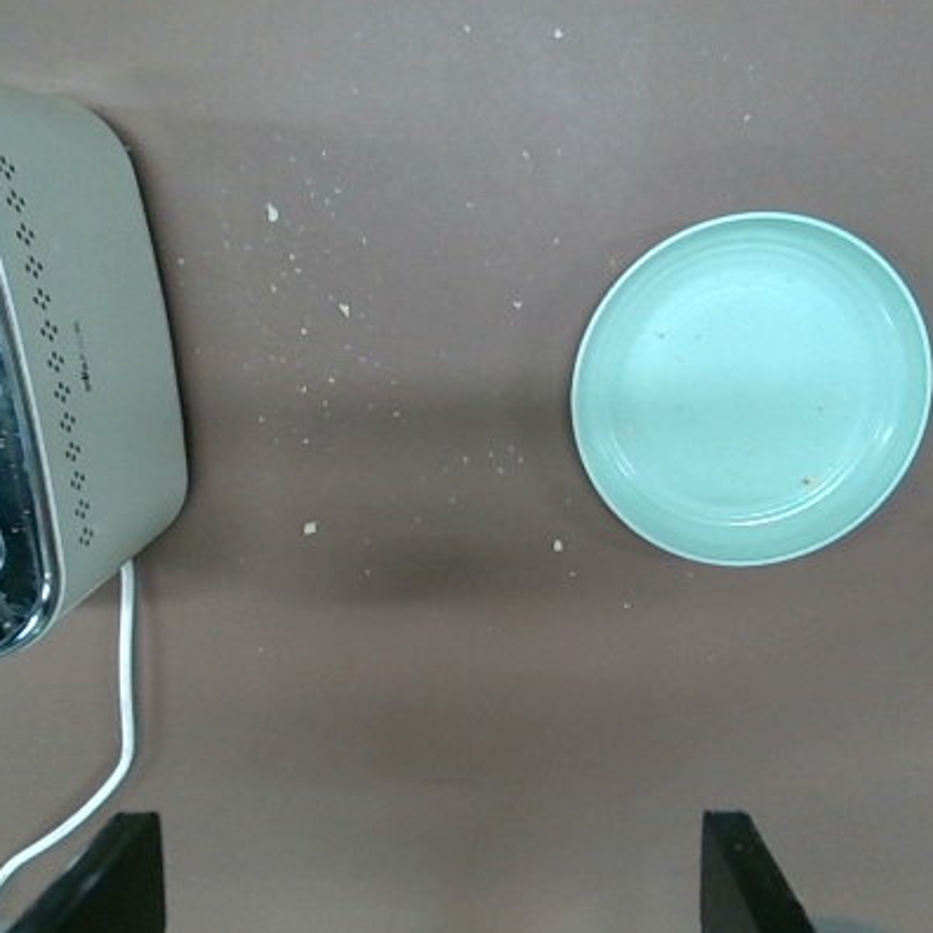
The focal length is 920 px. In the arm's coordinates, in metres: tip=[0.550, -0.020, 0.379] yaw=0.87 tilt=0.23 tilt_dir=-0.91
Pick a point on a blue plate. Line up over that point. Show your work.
Blue plate: pixel (750, 404)
Going straight down, the gripper lands at: (506, 389)
Offset right in the image ≈ 0.140 m
Offset up in the image ≈ -0.009 m
Image right, in the arm's axes = (cos(yaw), sin(yaw)) = (cos(0.87), sin(0.87)) = (0.645, 0.764)
Image up, in the arm's axes = (-sin(yaw), cos(yaw)) = (-0.764, 0.645)
Move = offset right · image right + offset up · image up = 0.140 · (0.645, 0.764) + (-0.009) · (-0.764, 0.645) = (0.097, 0.101) m
Target = tip + move = (0.550, -0.020) + (0.097, 0.101) = (0.647, 0.081) m
Length of the move = √(0.097² + 0.101²) = 0.140 m
Already lined up (within 0.02 m)? 0.140 ≥ 0.02, so no
